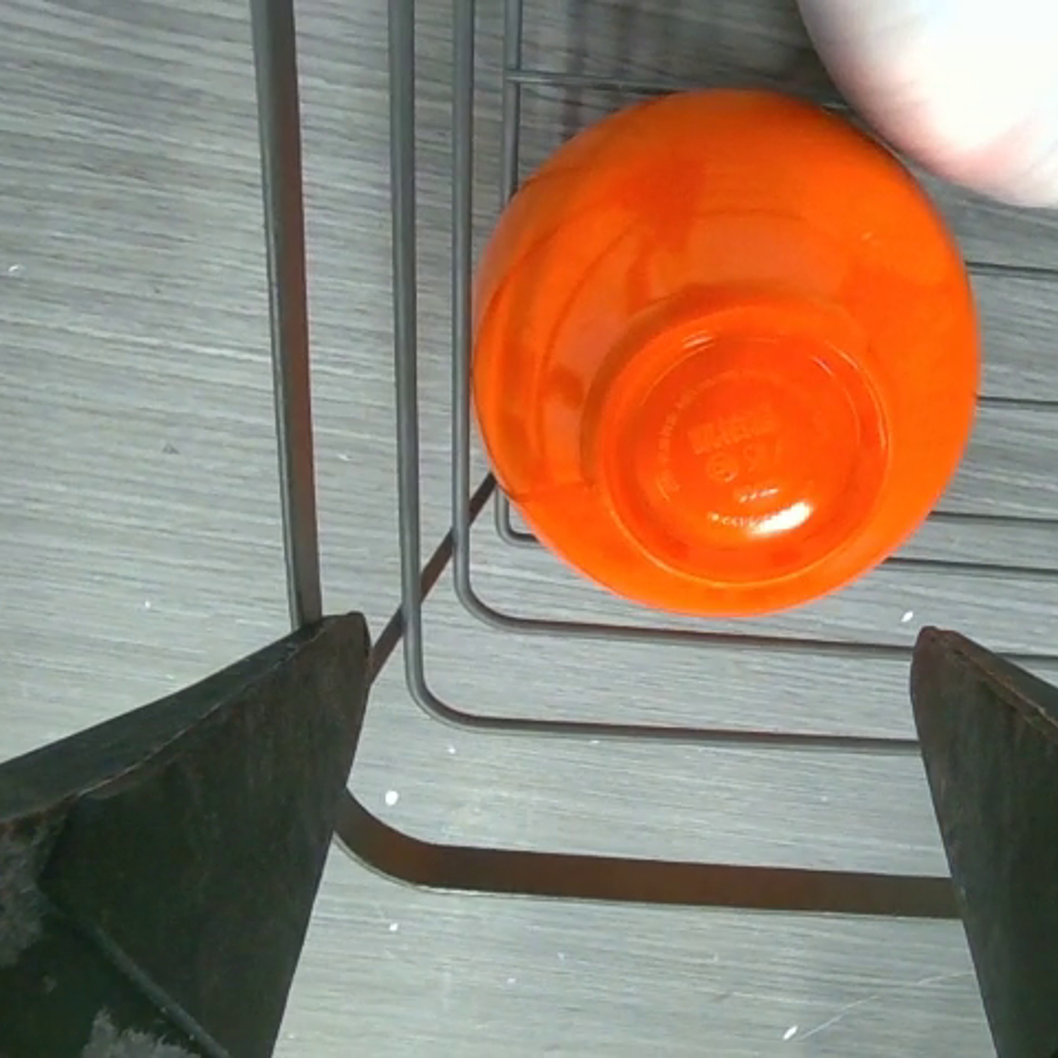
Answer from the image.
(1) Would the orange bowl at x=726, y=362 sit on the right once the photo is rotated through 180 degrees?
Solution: no
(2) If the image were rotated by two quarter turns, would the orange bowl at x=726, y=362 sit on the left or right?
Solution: left
